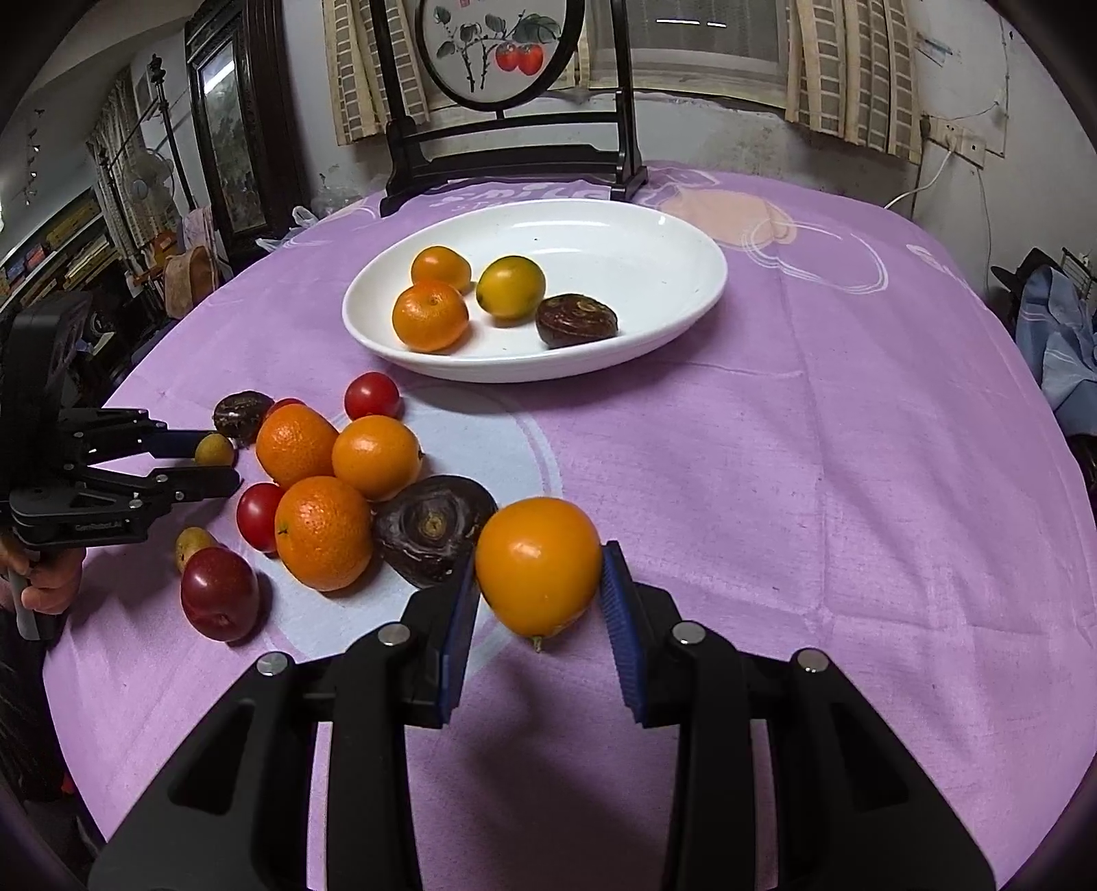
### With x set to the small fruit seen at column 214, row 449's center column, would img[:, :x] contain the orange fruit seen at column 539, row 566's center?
No

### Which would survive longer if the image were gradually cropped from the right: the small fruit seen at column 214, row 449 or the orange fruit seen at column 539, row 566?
The small fruit

